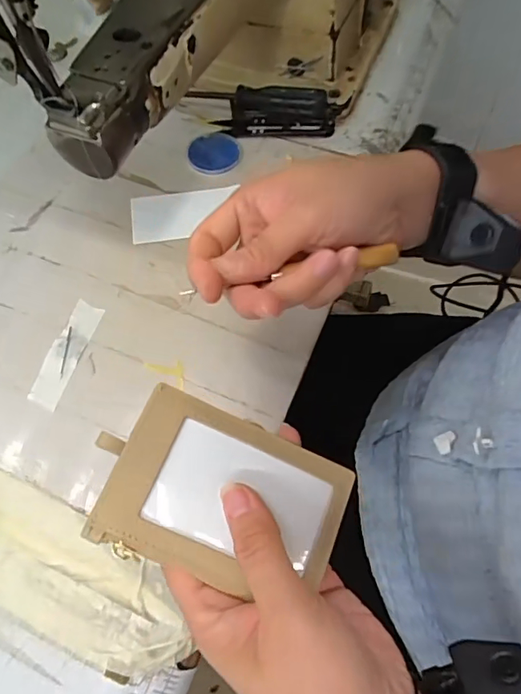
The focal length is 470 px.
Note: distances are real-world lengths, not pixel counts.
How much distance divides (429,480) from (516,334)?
114 millimetres

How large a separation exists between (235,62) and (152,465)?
421 mm

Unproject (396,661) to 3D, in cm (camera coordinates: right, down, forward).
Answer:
(6.0, 13.8, 20.9)

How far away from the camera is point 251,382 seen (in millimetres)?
350

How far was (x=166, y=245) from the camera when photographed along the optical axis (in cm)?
40.0

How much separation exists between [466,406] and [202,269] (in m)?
0.20

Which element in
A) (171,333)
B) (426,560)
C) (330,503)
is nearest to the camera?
(330,503)

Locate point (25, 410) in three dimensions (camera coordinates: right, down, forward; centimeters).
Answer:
(-16.7, 4.5, 33.5)

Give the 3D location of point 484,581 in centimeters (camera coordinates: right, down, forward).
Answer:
(13.1, 13.7, 27.7)

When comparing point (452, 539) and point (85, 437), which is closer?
point (452, 539)

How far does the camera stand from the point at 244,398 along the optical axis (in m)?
0.34

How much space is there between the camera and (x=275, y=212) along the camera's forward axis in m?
0.25

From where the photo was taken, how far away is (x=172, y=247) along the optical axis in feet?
1.31

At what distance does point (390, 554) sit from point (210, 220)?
0.29m

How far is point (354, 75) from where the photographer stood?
1.554ft

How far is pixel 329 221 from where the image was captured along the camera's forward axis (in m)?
0.24

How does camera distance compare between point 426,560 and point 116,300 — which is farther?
point 116,300

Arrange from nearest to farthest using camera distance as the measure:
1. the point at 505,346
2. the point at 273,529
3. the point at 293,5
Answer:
the point at 273,529
the point at 505,346
the point at 293,5

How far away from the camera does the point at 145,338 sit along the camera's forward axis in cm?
36.5

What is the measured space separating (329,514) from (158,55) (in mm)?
278

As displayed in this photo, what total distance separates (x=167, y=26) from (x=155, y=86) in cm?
3.6

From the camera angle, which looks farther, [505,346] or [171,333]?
[171,333]

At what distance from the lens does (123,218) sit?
0.41m
